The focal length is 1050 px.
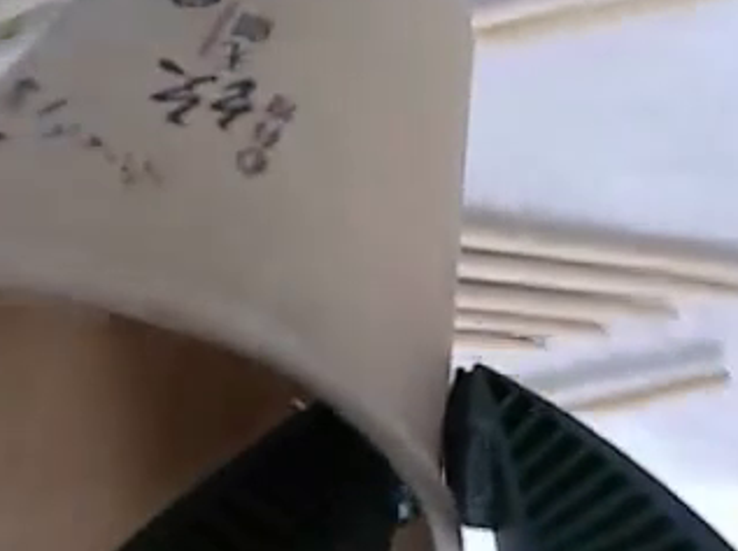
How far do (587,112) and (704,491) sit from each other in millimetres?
110

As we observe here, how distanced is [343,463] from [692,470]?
0.628 ft

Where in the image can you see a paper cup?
(182, 149)

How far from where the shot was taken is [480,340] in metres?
0.266

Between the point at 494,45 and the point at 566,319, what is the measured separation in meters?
0.072

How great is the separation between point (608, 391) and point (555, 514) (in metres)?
0.175

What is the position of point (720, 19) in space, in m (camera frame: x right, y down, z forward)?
(0.087, -0.064, 0.255)

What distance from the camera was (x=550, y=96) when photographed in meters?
0.255

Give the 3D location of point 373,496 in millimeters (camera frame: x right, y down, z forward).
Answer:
(1, 24, 116)

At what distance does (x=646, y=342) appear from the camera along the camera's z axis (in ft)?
0.896

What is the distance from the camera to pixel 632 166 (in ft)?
0.858

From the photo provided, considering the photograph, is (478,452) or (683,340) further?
(683,340)

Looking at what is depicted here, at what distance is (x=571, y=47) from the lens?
253mm

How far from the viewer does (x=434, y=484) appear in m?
0.119

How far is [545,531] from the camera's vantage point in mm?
104

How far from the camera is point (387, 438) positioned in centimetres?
11.4
